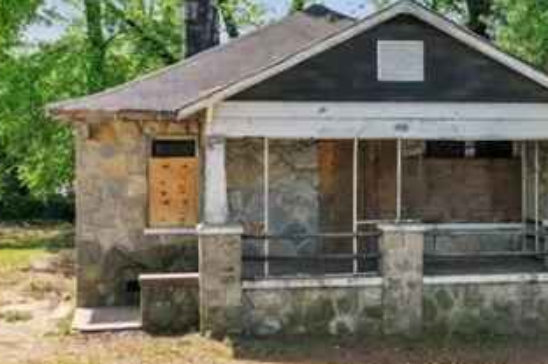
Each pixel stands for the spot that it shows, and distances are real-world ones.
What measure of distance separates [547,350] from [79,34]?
18.9 metres

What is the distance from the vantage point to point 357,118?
456 inches

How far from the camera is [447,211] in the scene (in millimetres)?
14544

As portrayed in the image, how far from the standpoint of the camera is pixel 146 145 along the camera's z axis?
542 inches

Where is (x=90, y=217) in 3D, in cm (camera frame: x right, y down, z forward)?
(-289, 55, 1369)

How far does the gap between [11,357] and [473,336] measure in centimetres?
590

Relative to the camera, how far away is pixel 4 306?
45.5 feet

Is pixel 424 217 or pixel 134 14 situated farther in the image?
pixel 134 14

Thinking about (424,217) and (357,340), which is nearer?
(357,340)

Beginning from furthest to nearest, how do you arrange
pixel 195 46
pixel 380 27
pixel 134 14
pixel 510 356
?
pixel 134 14, pixel 195 46, pixel 380 27, pixel 510 356

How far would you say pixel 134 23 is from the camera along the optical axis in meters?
24.7

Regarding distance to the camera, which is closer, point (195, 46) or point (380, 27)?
point (380, 27)

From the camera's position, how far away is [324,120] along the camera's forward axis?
37.9 ft

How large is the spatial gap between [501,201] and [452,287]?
380cm

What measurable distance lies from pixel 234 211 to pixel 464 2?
12792 mm

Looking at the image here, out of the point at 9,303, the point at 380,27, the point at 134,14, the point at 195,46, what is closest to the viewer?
the point at 380,27

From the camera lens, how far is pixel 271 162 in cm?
1353

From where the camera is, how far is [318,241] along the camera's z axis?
1357cm

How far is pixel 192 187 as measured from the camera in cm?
1395

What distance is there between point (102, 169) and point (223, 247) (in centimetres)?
337

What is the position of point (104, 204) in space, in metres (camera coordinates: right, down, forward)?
(-2.68, 0.36, 13.70)

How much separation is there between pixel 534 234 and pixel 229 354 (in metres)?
6.06

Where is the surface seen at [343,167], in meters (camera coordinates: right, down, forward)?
(1.20, -0.24, 14.06)
